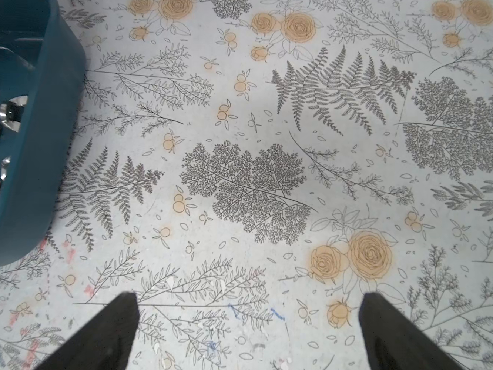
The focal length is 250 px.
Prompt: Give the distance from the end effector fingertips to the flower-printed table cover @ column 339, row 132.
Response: Approximately 20.1 centimeters

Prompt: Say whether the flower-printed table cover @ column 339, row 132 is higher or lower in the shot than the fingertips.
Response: Higher

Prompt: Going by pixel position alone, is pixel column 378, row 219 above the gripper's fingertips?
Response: Yes

